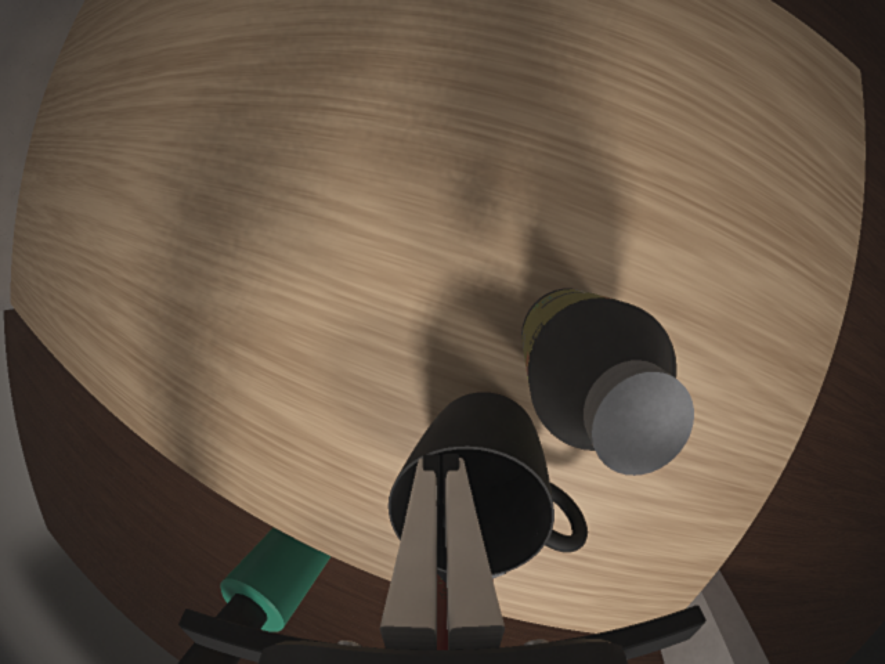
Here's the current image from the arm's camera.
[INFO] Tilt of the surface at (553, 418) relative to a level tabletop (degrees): 61 deg
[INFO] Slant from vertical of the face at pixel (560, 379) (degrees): 30 deg
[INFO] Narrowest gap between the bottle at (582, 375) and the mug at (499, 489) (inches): 0.8 inches
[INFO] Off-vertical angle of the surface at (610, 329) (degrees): 29 deg
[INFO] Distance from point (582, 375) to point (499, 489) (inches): 6.6 inches
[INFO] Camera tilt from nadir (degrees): 14 deg
